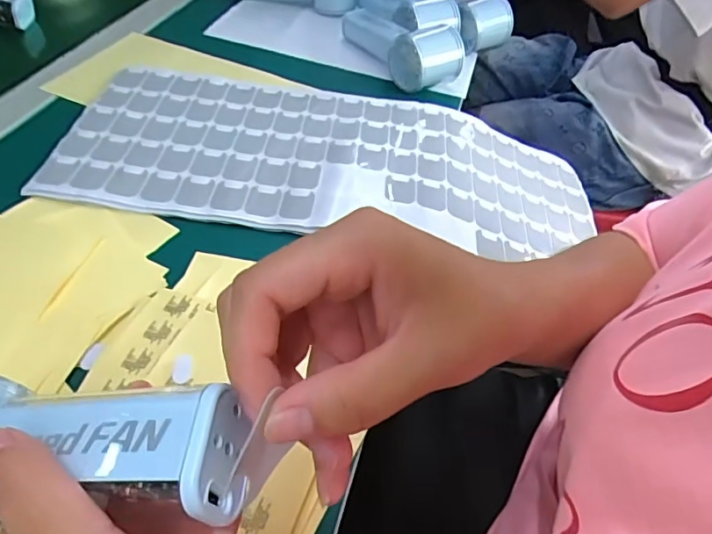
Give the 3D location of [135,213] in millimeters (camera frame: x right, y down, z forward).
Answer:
(-163, -39, 391)

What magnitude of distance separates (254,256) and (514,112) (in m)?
0.665

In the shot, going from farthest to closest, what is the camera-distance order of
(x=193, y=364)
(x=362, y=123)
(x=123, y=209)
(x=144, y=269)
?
(x=362, y=123)
(x=123, y=209)
(x=144, y=269)
(x=193, y=364)

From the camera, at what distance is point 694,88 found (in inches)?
30.34

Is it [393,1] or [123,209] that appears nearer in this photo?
[123,209]

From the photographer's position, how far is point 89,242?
14.33 inches

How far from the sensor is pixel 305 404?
158 mm

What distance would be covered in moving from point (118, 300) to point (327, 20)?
0.485m

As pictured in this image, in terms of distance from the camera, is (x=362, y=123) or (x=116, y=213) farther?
(x=362, y=123)

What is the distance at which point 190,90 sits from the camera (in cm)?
50.5

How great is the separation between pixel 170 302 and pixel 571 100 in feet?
2.471

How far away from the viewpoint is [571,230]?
19.05 inches

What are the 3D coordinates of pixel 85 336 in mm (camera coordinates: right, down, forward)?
(-159, 41, 311)

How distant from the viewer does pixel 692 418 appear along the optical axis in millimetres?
197

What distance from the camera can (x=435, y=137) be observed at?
0.490m

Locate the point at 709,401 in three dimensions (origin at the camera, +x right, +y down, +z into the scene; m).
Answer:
(0.128, 0.049, 0.195)

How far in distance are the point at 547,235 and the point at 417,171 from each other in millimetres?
128

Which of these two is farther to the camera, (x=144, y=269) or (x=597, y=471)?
(x=144, y=269)

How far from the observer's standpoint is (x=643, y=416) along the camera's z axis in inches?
8.30

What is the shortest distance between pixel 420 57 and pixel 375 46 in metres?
0.085

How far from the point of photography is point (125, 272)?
350 mm

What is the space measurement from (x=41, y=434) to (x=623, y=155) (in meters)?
0.841

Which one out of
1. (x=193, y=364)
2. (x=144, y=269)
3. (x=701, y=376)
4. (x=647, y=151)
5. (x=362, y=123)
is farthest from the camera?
(x=647, y=151)
